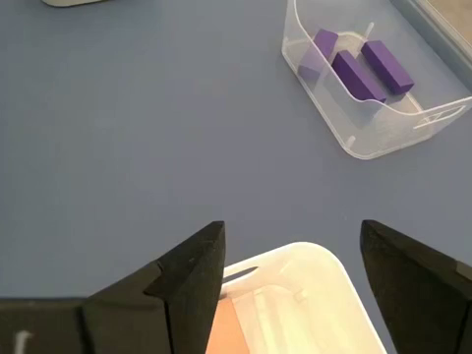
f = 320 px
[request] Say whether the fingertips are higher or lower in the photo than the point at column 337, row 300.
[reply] In the photo, the fingertips appear higher than the point at column 337, row 300.
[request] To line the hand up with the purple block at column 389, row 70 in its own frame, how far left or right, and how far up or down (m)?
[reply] Move 0.136 m right and 0.045 m up.
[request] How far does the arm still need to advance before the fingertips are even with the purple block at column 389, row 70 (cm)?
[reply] Around 28.6 cm forward.
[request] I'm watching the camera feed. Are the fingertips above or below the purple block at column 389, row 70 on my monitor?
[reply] The fingertips appear below the purple block at column 389, row 70 in the shot.
